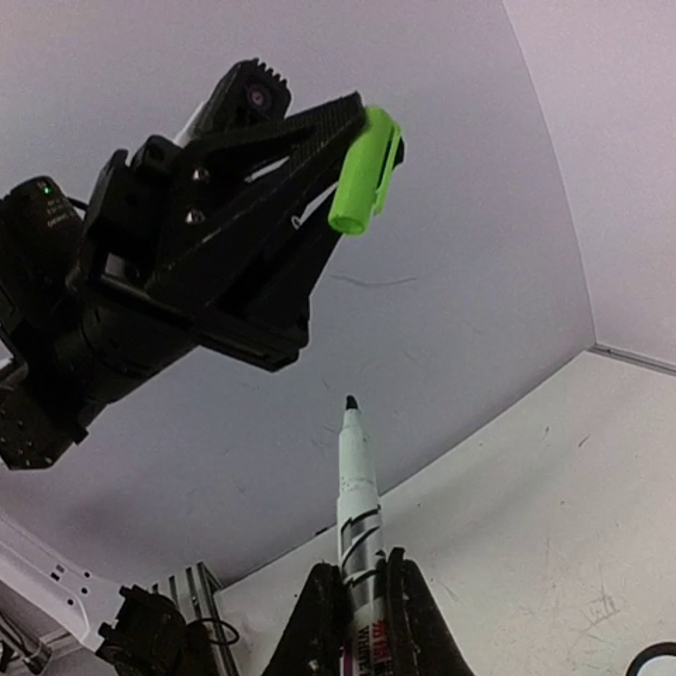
**What's the minimum gripper opening that fits around the green marker cap at [369, 161]?**
The green marker cap at [369, 161]: about 14 millimetres.

**Find the depth of the green marker cap at [369, 161].**
136 millimetres from the camera.

